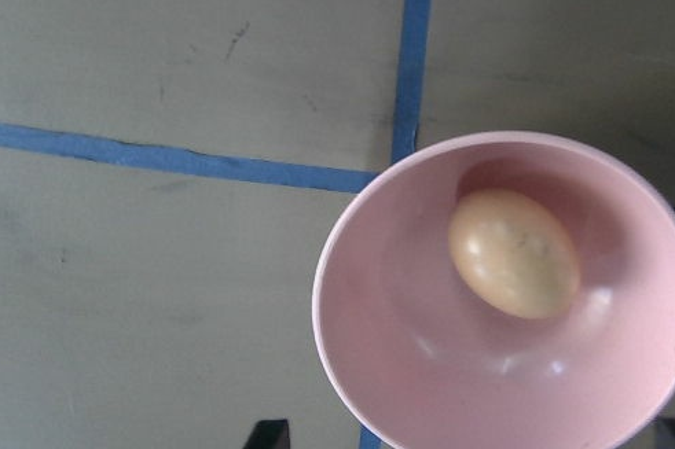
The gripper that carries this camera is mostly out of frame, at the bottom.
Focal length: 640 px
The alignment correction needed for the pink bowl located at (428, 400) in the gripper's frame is 1 cm left and 3 cm down.
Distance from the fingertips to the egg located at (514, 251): 9 cm.
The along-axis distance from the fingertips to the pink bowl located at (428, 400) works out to 10 cm.
